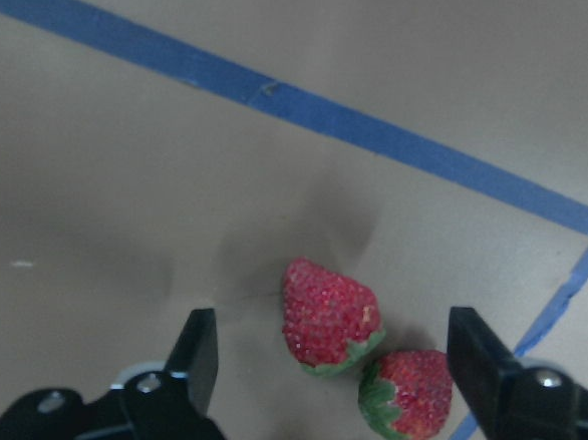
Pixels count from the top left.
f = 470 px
[request] Which is nearest the camera out of the spot at (134, 334) and the spot at (547, 32)?
[reply] Measured from the camera, the closer of the spot at (134, 334) and the spot at (547, 32) is the spot at (547, 32).
[request] Determine whether the spot at (88, 63) is positioned farther from the camera than the spot at (569, 199).
[reply] Nope.
[request] Tell me how far into the scene the spot at (281, 362) sits, measured from the camera. Answer in centimetres.
[reply] The image puts the spot at (281, 362) at a depth of 18 cm.
[request] Could you check which is nearer to the camera, the spot at (364, 400) or the spot at (396, 39)?
[reply] Of the spot at (364, 400) and the spot at (396, 39), the one in front from the camera's view is the spot at (396, 39).
